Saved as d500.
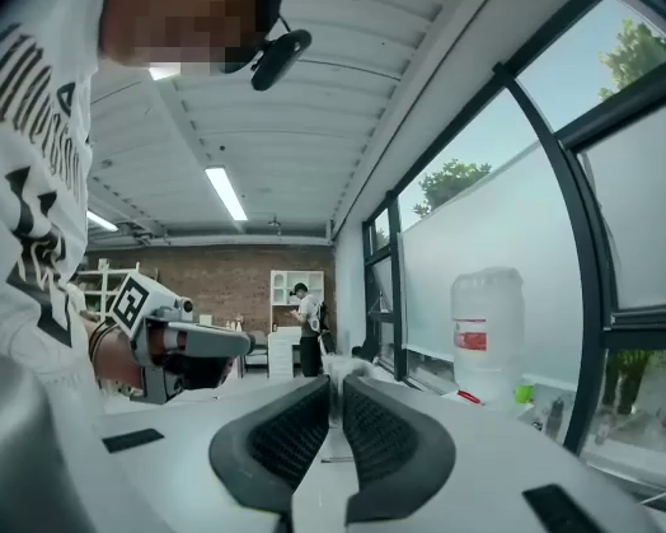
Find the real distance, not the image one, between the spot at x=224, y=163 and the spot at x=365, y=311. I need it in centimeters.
285

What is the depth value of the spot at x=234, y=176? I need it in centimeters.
229

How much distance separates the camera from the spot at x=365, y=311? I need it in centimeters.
295

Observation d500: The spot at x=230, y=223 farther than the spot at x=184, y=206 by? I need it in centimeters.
70

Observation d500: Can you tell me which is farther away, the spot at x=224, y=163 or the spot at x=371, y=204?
spot at x=371, y=204

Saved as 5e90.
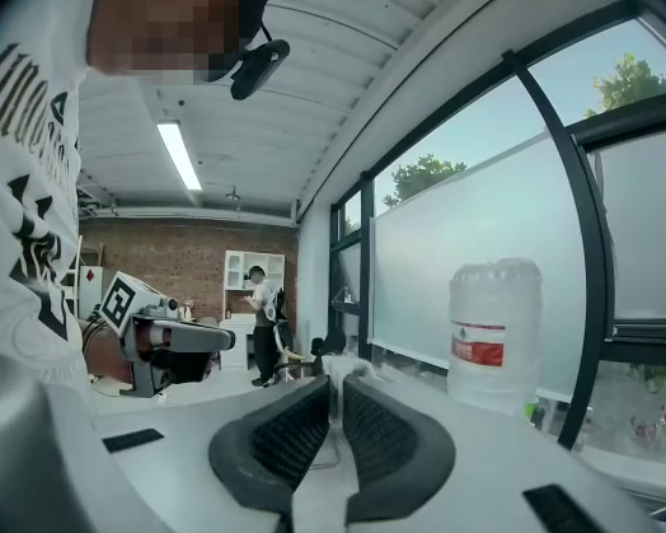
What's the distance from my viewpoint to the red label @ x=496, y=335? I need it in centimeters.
35

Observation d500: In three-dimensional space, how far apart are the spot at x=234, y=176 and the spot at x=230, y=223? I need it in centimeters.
134

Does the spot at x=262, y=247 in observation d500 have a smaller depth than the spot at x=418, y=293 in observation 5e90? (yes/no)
No.

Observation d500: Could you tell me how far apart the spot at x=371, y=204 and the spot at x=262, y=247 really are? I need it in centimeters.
242

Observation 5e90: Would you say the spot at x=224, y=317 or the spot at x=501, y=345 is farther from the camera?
spot at x=224, y=317

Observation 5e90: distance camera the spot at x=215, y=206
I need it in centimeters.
319

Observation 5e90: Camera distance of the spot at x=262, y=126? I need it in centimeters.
172

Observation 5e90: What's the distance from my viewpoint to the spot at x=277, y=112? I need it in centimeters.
157

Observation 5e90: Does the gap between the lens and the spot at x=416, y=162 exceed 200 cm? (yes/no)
No.

